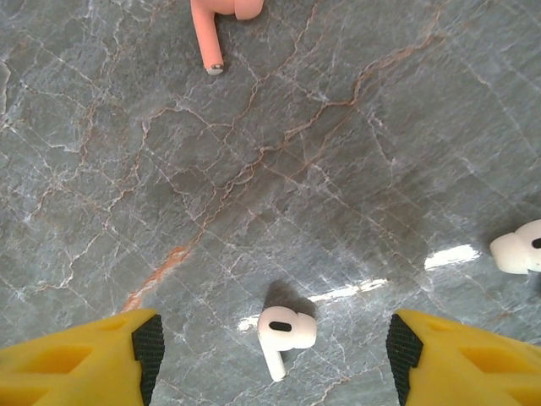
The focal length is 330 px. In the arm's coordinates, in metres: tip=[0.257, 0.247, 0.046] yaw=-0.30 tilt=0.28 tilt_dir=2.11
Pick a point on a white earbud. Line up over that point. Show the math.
White earbud: pixel (284, 333)
Going straight down, the gripper lands at: (293, 272)
Offset right in the image: about -0.001 m
Offset up in the image: about -0.017 m
Image right, in the arm's axes = (cos(yaw), sin(yaw)) = (cos(-0.30), sin(-0.30)) = (0.955, -0.296)
Image up, in the arm's axes = (-sin(yaw), cos(yaw)) = (0.296, 0.955)
Move = offset right * image right + offset up * image up = -0.001 * (0.955, -0.296) + (-0.017) * (0.296, 0.955) = (-0.006, -0.016) m
New position = tip + move = (0.257, 0.247) + (-0.006, -0.016) = (0.251, 0.231) m
Distance to move = sqrt((-0.006)^2 + (-0.016)^2) = 0.017 m
Already lined up (within 0.02 m)? 0.017 < 0.02, so yes
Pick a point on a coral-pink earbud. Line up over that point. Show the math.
Coral-pink earbud: pixel (206, 33)
Going straight down, the gripper lands at: (293, 272)
Offset right in the image: about -0.026 m
Offset up in the image: about 0.082 m
Image right, in the arm's axes = (cos(yaw), sin(yaw)) = (cos(-0.30), sin(-0.30)) = (0.955, -0.296)
Image up, in the arm's axes = (-sin(yaw), cos(yaw)) = (0.296, 0.955)
Move = offset right * image right + offset up * image up = -0.026 * (0.955, -0.296) + 0.082 * (0.296, 0.955) = (-0.001, 0.086) m
New position = tip + move = (0.257, 0.247) + (-0.001, 0.086) = (0.256, 0.333) m
Distance to move = sqrt((-0.001)^2 + 0.086^2) = 0.086 m
Already lined up (within 0.02 m)? 0.086 >= 0.02, so no
